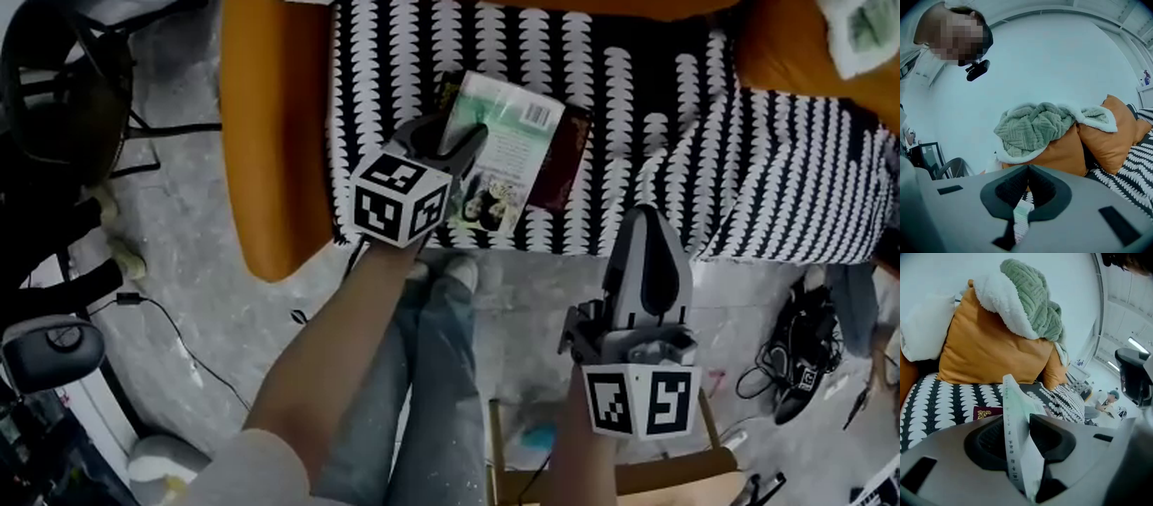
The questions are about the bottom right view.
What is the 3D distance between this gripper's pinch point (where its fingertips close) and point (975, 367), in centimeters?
20.6

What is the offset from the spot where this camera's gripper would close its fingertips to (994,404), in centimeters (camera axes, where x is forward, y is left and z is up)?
(12.0, 10.4, -3.4)

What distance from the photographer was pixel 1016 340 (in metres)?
0.247

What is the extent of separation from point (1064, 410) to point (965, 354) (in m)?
0.548

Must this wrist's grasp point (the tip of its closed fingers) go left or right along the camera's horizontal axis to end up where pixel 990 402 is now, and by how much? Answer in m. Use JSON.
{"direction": "left", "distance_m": 0.118}

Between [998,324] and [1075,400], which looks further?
[1075,400]

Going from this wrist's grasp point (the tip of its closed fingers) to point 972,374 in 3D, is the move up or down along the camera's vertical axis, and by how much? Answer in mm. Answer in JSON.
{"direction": "up", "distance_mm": 66}

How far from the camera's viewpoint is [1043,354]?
38.4 centimetres

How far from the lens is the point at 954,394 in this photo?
0.558 feet

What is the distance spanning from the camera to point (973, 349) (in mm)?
181

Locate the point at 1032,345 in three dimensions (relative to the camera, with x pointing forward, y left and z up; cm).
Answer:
(30.0, -2.8, 14.2)

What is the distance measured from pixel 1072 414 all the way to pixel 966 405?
568mm

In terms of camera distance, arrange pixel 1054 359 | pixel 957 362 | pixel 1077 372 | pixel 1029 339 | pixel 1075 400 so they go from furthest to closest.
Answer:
pixel 1077 372
pixel 1075 400
pixel 1054 359
pixel 1029 339
pixel 957 362

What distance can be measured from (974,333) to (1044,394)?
45.6cm

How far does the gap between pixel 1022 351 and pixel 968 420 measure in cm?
28.6

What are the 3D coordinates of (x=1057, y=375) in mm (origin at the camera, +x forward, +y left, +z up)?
(599, -257, 30)

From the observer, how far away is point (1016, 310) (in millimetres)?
140

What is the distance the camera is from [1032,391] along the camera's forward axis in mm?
422

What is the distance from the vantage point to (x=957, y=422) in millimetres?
122

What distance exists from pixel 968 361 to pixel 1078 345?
72.70 inches

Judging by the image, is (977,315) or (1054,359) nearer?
(977,315)

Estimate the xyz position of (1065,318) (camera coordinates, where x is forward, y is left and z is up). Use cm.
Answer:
(66.1, -45.9, 68.6)

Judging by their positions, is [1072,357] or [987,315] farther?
[1072,357]

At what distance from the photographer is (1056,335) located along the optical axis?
326 millimetres

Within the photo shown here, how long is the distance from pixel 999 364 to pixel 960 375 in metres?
0.144

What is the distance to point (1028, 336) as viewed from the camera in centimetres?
23.7

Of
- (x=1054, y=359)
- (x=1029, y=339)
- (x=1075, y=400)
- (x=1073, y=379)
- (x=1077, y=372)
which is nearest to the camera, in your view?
(x=1029, y=339)
